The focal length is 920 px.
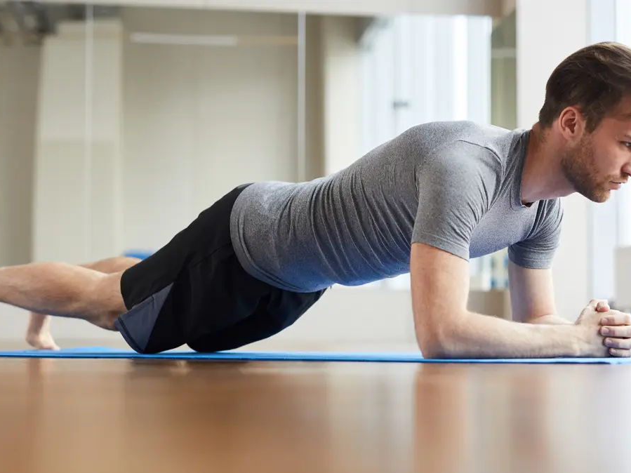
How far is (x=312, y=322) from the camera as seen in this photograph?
5742 millimetres

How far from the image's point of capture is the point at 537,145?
1803 millimetres

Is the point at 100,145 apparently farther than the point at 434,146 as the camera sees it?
Yes

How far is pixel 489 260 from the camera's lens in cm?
576

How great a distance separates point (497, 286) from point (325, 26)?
1.98 meters

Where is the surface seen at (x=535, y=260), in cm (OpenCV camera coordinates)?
(50, 5, 207)

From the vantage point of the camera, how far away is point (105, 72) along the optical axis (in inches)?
223

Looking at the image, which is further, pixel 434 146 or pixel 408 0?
pixel 408 0

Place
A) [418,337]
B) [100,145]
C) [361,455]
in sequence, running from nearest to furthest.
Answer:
[361,455] → [418,337] → [100,145]

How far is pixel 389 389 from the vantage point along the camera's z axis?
114cm

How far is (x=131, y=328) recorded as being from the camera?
2.12 metres

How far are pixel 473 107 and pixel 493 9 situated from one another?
71 cm

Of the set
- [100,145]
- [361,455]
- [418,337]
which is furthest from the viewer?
[100,145]

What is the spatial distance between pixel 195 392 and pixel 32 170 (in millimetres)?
4819

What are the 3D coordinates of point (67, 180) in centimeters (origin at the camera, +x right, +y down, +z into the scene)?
(-150, -34, 561)

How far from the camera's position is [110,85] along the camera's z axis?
5.68 m

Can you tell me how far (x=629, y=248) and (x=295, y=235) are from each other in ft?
10.6

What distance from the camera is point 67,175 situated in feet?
18.4

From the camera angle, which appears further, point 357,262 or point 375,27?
point 375,27

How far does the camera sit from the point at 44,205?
558 cm

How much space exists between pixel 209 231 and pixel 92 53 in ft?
12.9

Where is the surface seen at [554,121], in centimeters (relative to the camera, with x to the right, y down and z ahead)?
(47, -22, 179)

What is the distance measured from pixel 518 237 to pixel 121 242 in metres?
4.01
